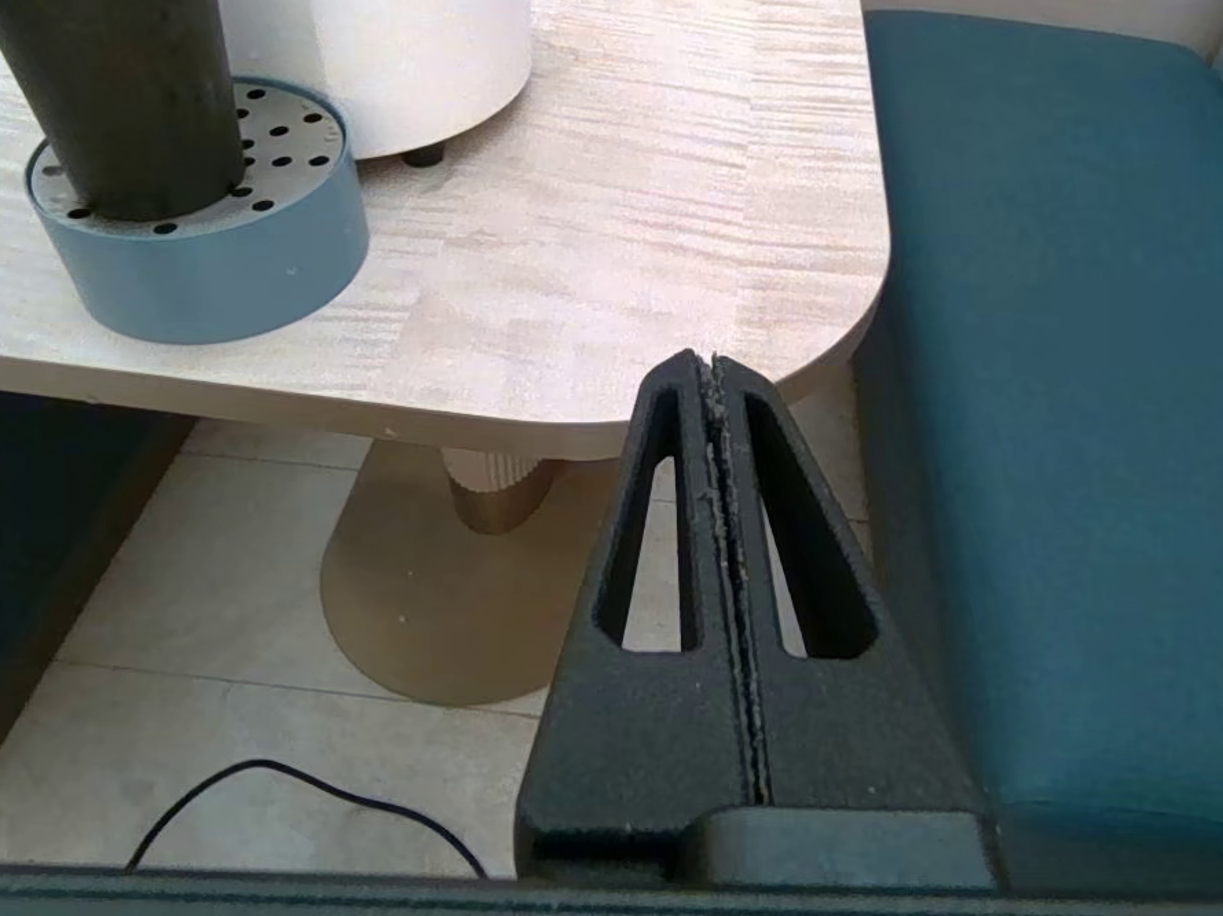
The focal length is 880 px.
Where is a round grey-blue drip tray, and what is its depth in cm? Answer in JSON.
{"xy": [212, 274], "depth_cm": 31.7}
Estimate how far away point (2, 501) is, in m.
0.838
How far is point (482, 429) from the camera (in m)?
0.321
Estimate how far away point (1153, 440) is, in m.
0.644
